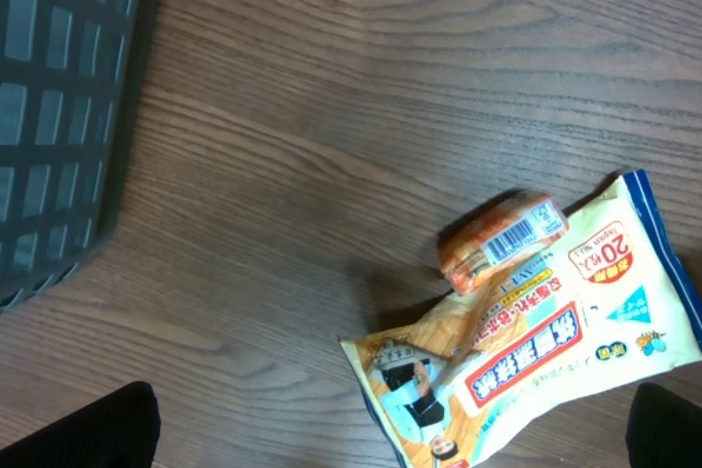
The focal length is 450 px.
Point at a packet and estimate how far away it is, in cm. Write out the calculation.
Pixel: (584, 322)
Edge pixels: (369, 407), (679, 263)
Span in the image = sqrt((679 - 369)**2 + (407 - 263)**2) = 342 px
Actual span ~ 21.9 cm
Distance = focal length * actual span / span in the image = 450 * 21.9 / 342 = 28.8 cm
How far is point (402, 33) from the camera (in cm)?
28.4
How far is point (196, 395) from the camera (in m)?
0.344
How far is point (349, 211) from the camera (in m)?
0.308
